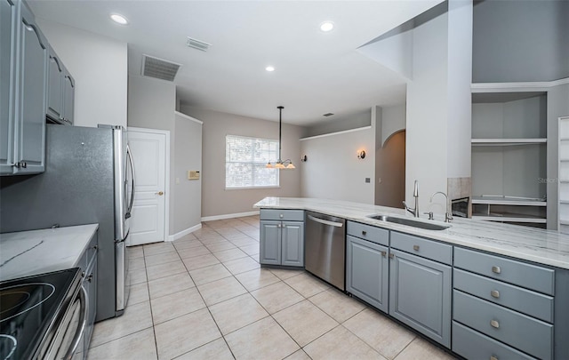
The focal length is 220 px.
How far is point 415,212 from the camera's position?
2299 mm

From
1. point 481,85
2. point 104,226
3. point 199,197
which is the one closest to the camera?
point 104,226

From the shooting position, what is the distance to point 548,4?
3.53m

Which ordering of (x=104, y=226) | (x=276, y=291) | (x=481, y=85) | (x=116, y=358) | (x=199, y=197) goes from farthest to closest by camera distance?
(x=199, y=197)
(x=481, y=85)
(x=276, y=291)
(x=104, y=226)
(x=116, y=358)

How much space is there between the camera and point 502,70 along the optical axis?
12.5ft

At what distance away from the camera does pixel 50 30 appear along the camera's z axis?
2467mm

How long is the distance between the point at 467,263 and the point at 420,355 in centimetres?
80

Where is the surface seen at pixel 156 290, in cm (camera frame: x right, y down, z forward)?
(-150, 129, 256)

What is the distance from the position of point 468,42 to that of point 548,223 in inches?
118

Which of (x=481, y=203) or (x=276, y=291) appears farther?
(x=481, y=203)

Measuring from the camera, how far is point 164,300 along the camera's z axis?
236cm

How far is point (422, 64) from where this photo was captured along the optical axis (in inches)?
134

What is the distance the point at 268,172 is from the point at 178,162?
316 cm

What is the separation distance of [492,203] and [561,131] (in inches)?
49.1

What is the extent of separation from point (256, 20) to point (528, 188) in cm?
490

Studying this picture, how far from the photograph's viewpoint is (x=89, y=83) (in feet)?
8.69

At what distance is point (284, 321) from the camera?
205 centimetres

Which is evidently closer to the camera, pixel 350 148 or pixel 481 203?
pixel 481 203

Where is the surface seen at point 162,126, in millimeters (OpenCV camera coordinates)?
(-2264, -988, 4062)

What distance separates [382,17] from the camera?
7.59 feet

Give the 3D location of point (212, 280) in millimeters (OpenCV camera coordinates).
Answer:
(-913, 1281, 2797)

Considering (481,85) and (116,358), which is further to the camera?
(481,85)

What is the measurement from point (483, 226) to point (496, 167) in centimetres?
291
